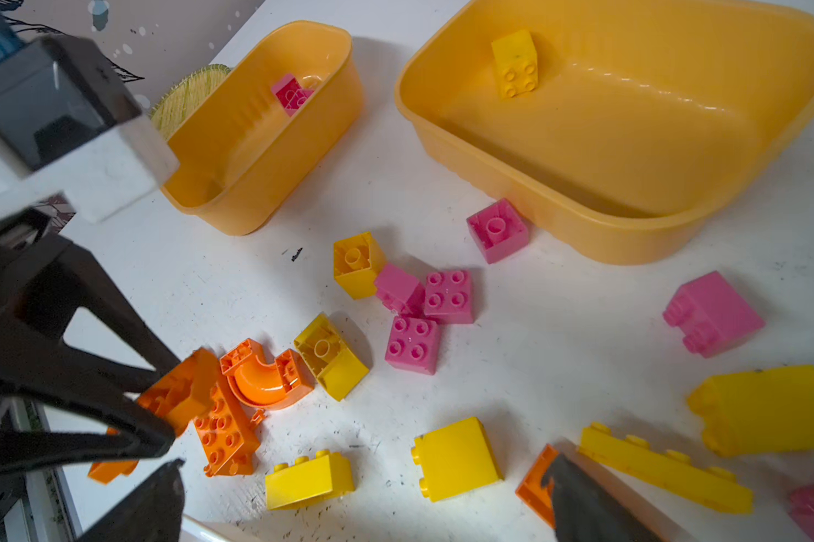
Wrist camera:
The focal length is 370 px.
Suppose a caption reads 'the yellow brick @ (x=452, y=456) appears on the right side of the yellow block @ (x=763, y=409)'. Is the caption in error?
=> yes
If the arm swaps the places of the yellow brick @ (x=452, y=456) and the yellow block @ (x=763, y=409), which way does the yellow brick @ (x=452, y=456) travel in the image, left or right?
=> right
